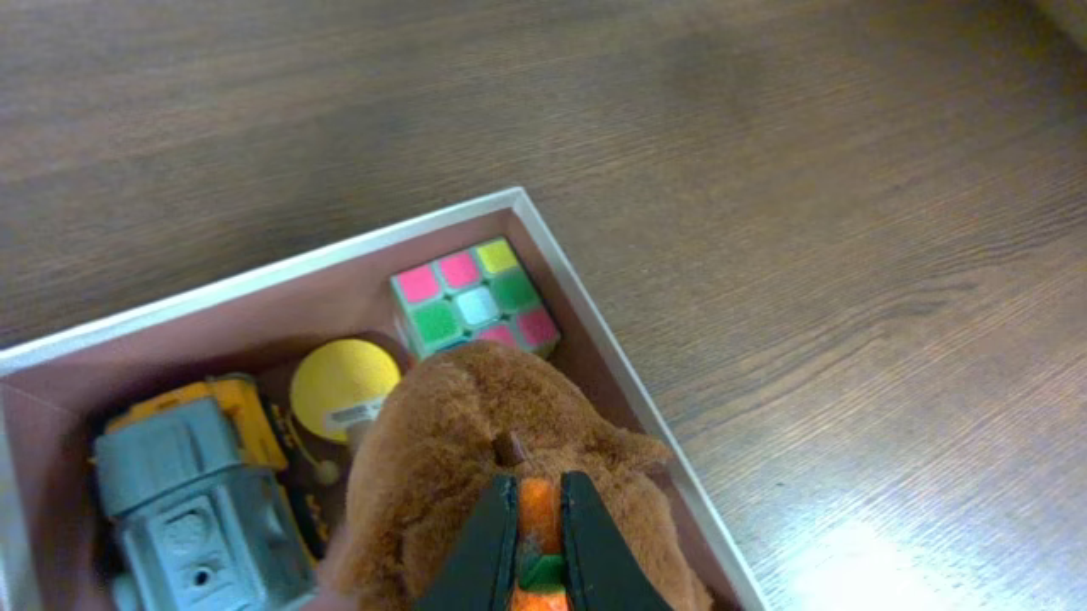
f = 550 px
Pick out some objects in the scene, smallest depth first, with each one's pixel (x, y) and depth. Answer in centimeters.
- gray toy vehicle: [197, 526], 17.2 cm
- colorful puzzle cube: [483, 291], 24.2 cm
- yellow round object: [342, 384], 25.8 cm

